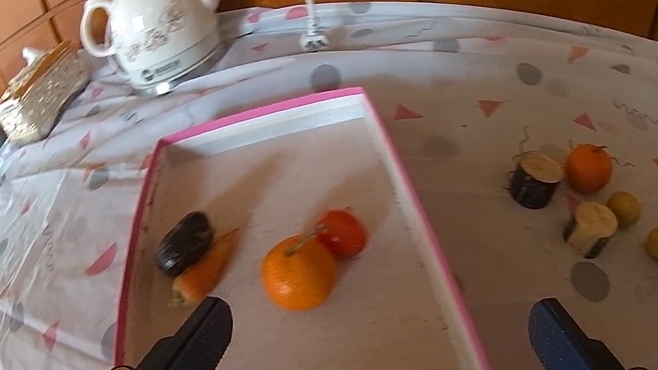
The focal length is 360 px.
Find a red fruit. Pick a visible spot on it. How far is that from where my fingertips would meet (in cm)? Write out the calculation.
Where the fingertips would meet: pixel (378, 287), depth ≈ 13.1 cm
Red fruit: pixel (339, 229), depth ≈ 20.0 cm
Ahead = object depth - fingertip depth = 20.0 - 13.1 = 6.9 cm
Right of the fingertips ≈ -2.2 cm
Down from the fingertips ≈ -1.5 cm
Distance = sqrt(ahead^2 + right^2 + down^2) = sqrt(6.9^2 + (-2.2)^2 + (-1.5)^2) = 7.4 cm
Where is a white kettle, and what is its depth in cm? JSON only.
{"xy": [161, 11], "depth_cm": 32.5}
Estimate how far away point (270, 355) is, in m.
0.17
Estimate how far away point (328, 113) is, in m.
0.30
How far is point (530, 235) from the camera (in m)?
0.23
